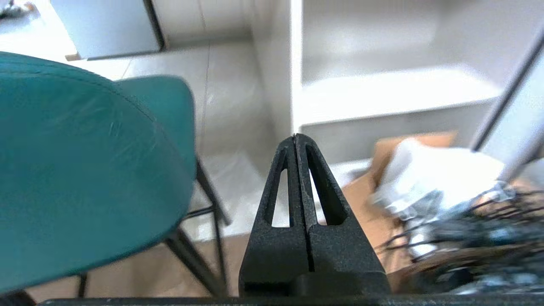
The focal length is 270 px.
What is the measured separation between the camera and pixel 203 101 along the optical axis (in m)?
1.630

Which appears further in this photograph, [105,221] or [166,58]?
[166,58]

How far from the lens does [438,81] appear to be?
0.805 m

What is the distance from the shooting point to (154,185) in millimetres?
314

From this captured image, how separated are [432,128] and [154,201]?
102.8 cm

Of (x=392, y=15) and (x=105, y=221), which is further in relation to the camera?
(x=392, y=15)

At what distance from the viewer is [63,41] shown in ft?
6.912

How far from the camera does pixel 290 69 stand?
602 mm

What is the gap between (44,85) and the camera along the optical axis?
18.3 cm

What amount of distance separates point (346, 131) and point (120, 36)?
1.948 metres

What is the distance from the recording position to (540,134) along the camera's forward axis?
0.675 m

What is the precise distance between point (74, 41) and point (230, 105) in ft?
4.905

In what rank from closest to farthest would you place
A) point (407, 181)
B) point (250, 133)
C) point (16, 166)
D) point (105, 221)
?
point (16, 166), point (105, 221), point (407, 181), point (250, 133)

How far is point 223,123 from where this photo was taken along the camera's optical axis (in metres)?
1.463

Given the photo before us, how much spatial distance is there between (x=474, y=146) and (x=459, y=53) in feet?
0.979

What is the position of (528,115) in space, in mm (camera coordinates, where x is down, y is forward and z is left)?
(-98, 699, -666)

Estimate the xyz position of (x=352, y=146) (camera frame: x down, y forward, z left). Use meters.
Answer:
(-0.028, 1.105, -0.325)

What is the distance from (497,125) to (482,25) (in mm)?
286

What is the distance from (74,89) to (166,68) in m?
1.941

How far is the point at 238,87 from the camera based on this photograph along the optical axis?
1708 millimetres

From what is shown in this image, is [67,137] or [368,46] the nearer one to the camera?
[67,137]

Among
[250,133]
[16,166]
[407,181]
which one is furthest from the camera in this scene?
[250,133]

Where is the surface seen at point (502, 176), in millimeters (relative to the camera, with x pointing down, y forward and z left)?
(67, 787, -675)
